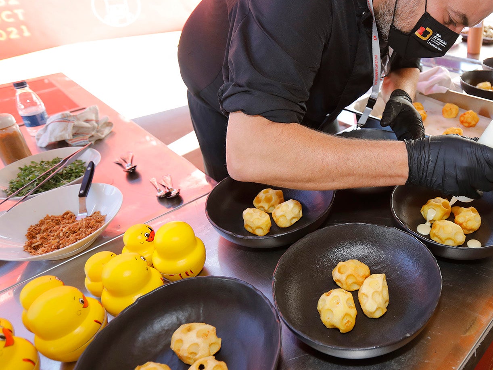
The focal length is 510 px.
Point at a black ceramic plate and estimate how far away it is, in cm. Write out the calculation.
Location: (381, 259)
Endpoints: (273, 289), (441, 286)
Span in the image = sqrt((441 - 273)^2 + (289 - 286)^2) = 168 px
True span ≈ 22.2 cm
Depth = focal length * true span / span in the image = 510 * 22.2 / 168 = 67.4 cm
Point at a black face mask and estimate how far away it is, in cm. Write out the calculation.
Location: (421, 35)
Endpoints: (389, 36), (456, 35)
Span in the image = sqrt((456 - 389)^2 + (36 - 35)^2) = 67 px
True span ≈ 11.4 cm
Depth = focal length * true span / span in the image = 510 * 11.4 / 67 = 86.8 cm
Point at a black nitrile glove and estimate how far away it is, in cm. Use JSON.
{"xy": [455, 165], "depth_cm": 72.8}
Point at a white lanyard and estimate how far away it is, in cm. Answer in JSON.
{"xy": [370, 6], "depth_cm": 82.2}
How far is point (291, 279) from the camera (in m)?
0.69
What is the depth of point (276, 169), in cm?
73.5
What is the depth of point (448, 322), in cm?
65.6
